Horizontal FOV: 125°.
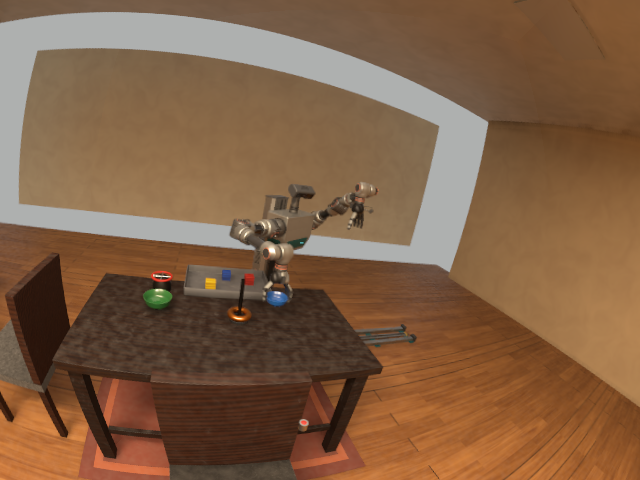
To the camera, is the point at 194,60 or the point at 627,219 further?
the point at 194,60

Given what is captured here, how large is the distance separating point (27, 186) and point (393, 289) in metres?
7.313

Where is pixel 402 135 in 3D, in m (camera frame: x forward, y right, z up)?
(6.313, 1.908, 2.416)

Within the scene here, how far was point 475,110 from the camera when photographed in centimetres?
434.5

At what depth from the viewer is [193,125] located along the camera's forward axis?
4.802 metres

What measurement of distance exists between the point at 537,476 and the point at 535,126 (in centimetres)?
477.1

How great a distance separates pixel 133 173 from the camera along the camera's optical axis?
4662 millimetres

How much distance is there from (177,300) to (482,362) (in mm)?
2958

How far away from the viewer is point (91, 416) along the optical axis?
0.850m

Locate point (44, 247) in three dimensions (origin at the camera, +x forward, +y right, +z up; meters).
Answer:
(2.712, -3.705, -0.101)

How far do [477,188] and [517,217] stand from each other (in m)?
1.070

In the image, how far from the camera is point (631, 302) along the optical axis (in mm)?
2117

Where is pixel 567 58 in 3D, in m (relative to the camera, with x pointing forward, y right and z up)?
(1.611, 2.243, 1.645)

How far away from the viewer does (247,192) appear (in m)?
5.573

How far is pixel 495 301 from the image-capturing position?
4.289 m

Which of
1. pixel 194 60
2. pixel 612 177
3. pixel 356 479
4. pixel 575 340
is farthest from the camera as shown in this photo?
pixel 194 60

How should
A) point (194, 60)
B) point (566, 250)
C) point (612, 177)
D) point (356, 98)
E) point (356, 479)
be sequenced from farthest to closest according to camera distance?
point (356, 98) > point (194, 60) > point (566, 250) > point (612, 177) > point (356, 479)

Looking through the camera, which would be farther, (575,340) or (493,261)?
(493,261)

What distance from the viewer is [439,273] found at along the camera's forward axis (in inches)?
218.23

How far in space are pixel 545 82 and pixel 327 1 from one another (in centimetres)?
253.2

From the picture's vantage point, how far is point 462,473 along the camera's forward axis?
1.299 metres

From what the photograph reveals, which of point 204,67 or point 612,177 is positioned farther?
point 204,67

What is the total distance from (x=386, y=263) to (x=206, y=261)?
3275 millimetres
